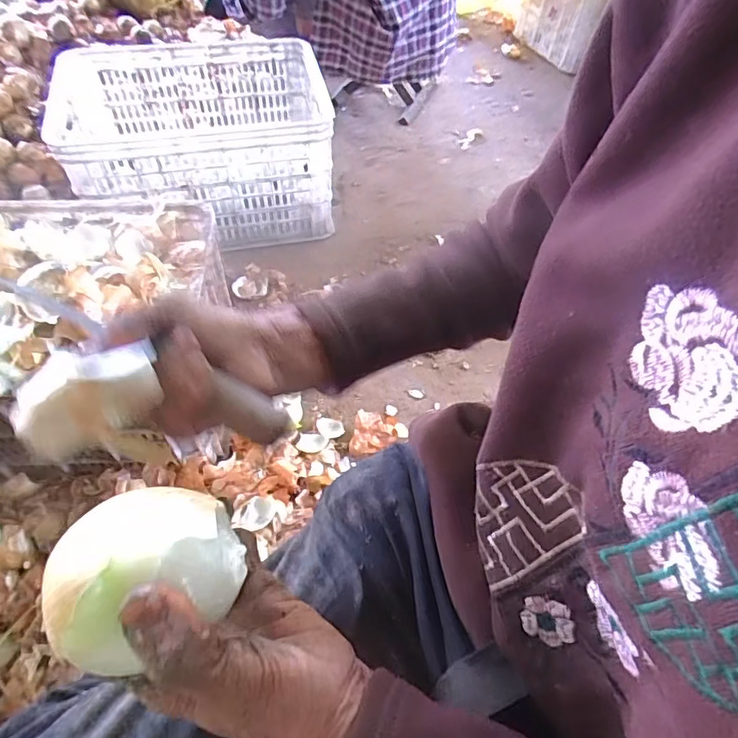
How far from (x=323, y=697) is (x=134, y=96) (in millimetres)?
1388

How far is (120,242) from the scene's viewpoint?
0.713 metres

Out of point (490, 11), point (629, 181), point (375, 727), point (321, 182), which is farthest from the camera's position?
point (490, 11)

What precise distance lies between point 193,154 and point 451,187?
2.104 ft

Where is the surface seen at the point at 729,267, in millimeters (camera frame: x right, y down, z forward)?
(104, -29, 146)

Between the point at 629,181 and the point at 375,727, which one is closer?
the point at 629,181

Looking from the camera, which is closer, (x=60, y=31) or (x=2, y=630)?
(x=2, y=630)

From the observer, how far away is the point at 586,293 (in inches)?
7.59

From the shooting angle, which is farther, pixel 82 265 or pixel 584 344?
pixel 82 265

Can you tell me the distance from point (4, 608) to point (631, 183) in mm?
830

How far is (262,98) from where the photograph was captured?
1250 millimetres

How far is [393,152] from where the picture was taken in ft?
4.575

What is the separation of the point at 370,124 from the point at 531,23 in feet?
2.604

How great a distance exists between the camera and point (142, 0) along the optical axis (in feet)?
6.652

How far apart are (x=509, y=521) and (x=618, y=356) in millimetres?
96

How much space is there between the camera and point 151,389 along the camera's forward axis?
0.800 feet

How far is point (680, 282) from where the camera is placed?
158 millimetres

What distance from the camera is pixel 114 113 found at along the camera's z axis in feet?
3.945

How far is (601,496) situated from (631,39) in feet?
0.573

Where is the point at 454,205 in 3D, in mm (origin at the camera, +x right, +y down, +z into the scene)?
(211, -403, 1250)

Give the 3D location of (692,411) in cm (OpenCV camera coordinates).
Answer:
(9.4, 1.2, 14.8)

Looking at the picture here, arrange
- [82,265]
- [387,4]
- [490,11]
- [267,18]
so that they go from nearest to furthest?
[82,265] < [387,4] < [267,18] < [490,11]

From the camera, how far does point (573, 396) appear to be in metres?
0.205
